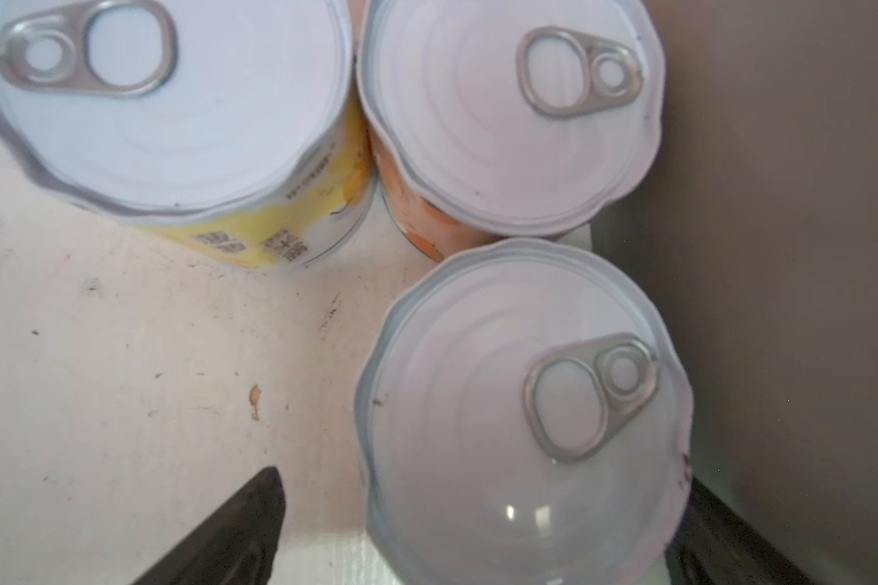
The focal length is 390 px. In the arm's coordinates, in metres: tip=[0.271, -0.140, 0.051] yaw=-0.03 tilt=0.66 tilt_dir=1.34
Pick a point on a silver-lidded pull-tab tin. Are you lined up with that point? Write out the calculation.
Silver-lidded pull-tab tin: at (521, 412)
Spot straight below the gripper: (463, 495)
Error right in the image ≈ 0.008 m
Error up in the image ≈ 0.021 m
Image right, in the arm's axes = (cos(yaw), sin(yaw)) = (cos(-0.03), sin(-0.03)) = (1.000, -0.030)
Image up, in the arm's axes = (-sin(yaw), cos(yaw)) = (0.030, 1.000)
Move = error right × image right + error up × image up = 0.008 × (1.000, -0.030) + 0.021 × (0.030, 1.000) = (0.009, 0.021) m
Target = tip + move = (0.271, -0.140) + (0.009, 0.021) = (0.280, -0.119) m
Distance to move = √(0.009² + 0.021²) = 0.023 m
Lined up (within 0.02 m)? 0.023 ≥ 0.02, so no
